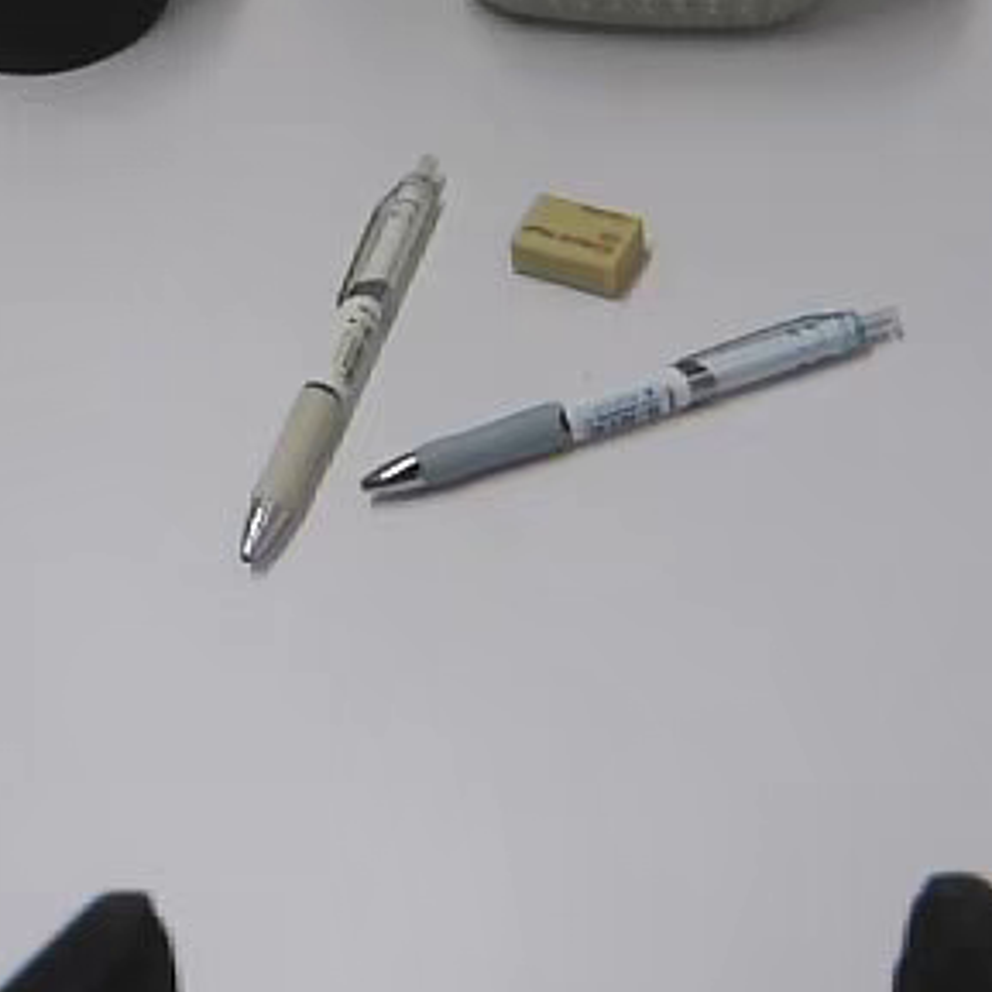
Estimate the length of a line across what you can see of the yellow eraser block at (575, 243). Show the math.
Real size ≈ 3.4 cm
Endpoints: (520, 228), (642, 263)
Apparent size = sqrt((642 - 520)^2 + (263 - 228)^2) = 127 px
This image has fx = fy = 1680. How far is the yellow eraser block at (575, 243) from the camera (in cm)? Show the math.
Depth = focal length * real size / apparent size = 1680 * 3.4 / 127 = 45.0 cm
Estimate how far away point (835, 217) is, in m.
0.46
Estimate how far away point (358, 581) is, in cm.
40.8
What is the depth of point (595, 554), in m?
0.41
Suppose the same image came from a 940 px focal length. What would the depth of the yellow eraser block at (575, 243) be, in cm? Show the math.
Depth = focal length * real size / apparent size = 940 * 3.4 / 127 = 25.2 cm
